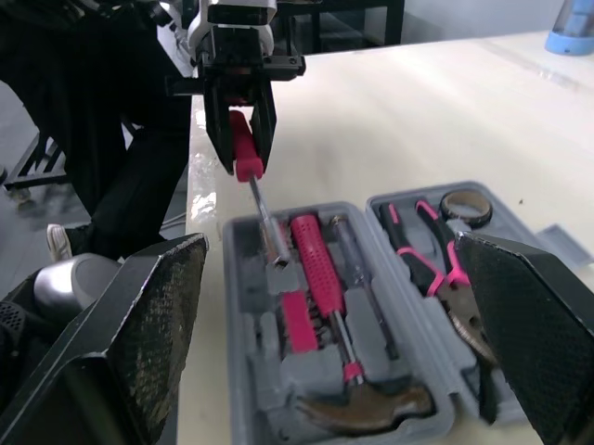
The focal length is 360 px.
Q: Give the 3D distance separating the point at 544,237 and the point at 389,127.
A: 237 millimeters
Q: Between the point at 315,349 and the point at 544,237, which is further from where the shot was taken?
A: the point at 544,237
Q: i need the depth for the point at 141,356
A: 62 millimeters
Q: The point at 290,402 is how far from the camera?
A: 210 millimeters
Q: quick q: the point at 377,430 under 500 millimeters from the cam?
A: yes
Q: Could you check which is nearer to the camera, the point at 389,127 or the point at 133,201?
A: the point at 389,127
